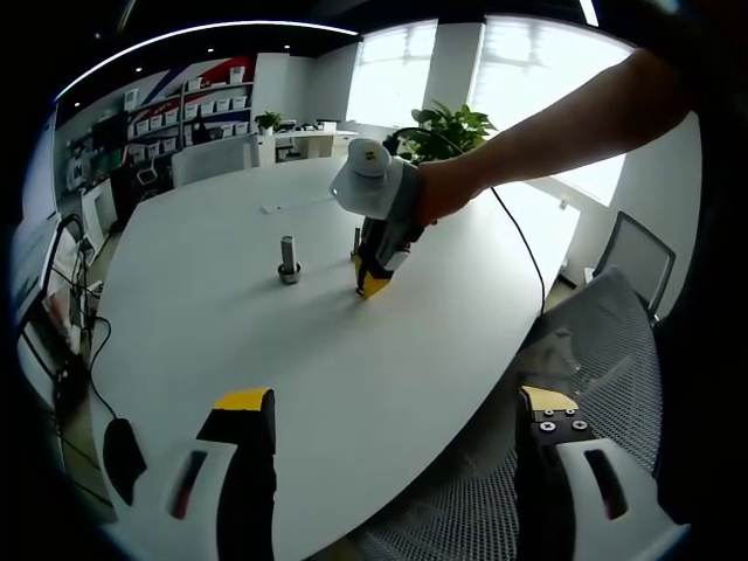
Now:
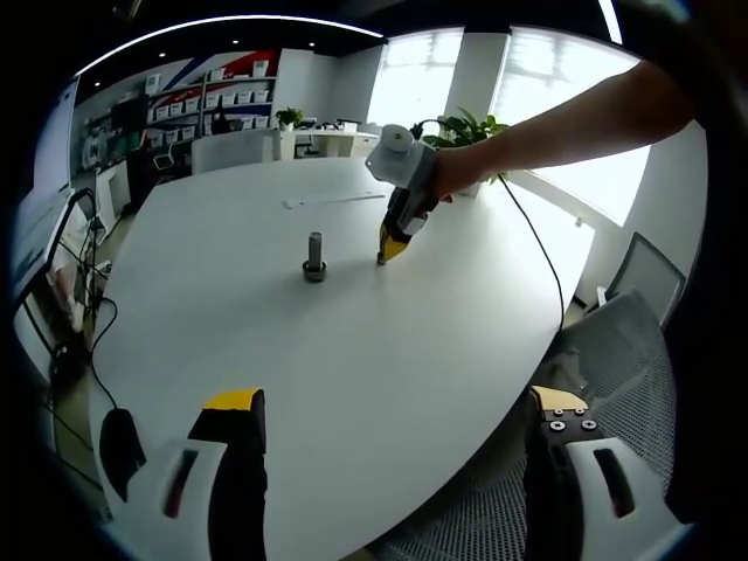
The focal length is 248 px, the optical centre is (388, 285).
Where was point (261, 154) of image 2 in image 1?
[242, 161]
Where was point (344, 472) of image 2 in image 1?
[324, 464]
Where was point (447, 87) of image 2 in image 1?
[423, 80]
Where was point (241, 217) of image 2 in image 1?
[222, 228]
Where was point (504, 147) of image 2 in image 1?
moved
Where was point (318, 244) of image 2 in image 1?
[289, 247]
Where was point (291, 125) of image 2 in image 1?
[271, 129]
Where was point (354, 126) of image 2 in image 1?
[334, 125]
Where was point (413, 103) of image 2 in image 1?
[392, 98]
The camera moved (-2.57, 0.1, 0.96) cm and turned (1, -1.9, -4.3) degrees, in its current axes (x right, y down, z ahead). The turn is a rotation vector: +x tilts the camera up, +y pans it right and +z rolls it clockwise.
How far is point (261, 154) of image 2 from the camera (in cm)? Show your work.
Match in image 1: (242, 161)
Lens distortion: too large to triangulate
Depth ~ 91.2 cm
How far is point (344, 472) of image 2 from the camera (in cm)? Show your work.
Match in image 1: (324, 464)
Lens distortion: too large to triangulate
Depth ~ 16.1 cm
